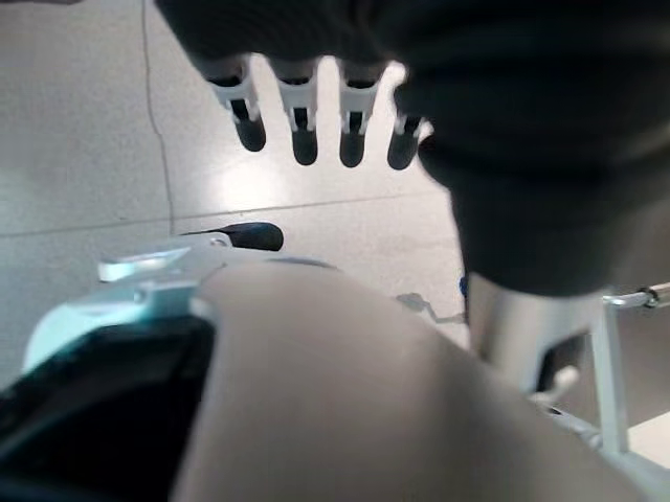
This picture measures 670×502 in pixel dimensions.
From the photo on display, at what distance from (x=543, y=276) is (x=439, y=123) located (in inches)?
1.57

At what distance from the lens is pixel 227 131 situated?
1.919ft

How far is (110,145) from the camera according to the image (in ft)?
1.793

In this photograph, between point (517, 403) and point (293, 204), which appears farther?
point (293, 204)

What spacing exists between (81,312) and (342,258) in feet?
1.824

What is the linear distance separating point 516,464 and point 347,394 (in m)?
0.033

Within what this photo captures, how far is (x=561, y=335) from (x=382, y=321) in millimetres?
43

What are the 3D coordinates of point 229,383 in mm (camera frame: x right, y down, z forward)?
(-22, 23, 65)

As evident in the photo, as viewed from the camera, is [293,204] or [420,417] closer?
[420,417]

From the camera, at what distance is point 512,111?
0.180 ft

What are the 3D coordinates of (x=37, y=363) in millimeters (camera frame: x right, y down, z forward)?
(-67, 21, 71)

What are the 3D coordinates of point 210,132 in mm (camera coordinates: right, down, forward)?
(-233, -245, 581)

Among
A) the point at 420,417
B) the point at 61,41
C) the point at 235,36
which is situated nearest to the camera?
the point at 420,417

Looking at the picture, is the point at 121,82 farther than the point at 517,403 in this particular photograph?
Yes

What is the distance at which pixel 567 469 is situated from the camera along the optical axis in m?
0.063

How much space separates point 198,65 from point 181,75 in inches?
23.05

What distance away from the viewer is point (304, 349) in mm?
75

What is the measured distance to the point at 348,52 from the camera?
0.273ft

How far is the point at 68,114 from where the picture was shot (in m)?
0.531

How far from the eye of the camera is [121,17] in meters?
0.544

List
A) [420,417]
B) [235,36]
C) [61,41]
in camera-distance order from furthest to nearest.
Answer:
[61,41]
[235,36]
[420,417]

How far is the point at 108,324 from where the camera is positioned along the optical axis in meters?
0.076

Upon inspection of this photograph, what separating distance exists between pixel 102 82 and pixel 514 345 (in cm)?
71.8
